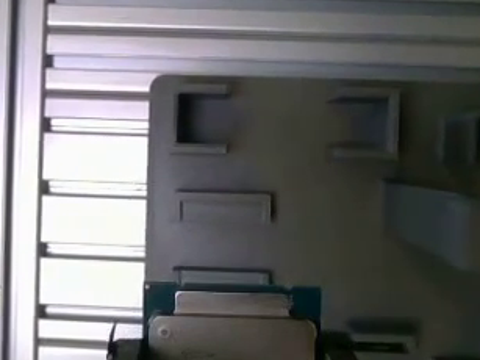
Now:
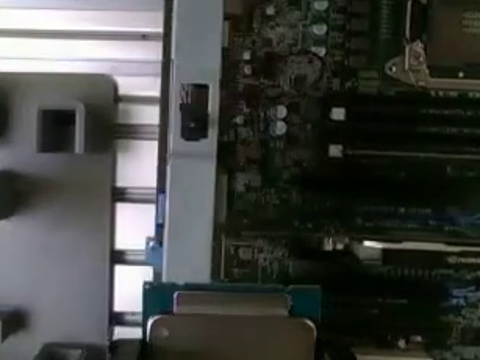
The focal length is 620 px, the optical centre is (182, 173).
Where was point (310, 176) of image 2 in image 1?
out of view
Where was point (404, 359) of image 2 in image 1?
out of view
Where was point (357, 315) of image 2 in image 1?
out of view
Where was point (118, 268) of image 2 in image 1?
out of view
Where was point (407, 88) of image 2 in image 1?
out of view
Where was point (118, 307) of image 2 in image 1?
out of view
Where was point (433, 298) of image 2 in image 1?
out of view
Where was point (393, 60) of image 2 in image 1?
out of view
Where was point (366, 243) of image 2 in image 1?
out of view
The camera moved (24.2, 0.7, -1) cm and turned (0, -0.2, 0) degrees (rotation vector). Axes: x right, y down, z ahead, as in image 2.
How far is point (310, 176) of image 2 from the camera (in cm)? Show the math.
Same point in image 1: out of view, so can't triangulate
Estimated depth ≈ 36.1 cm
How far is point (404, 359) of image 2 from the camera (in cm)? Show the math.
Same point in image 1: out of view, so can't triangulate
Estimated depth ≈ 35.1 cm
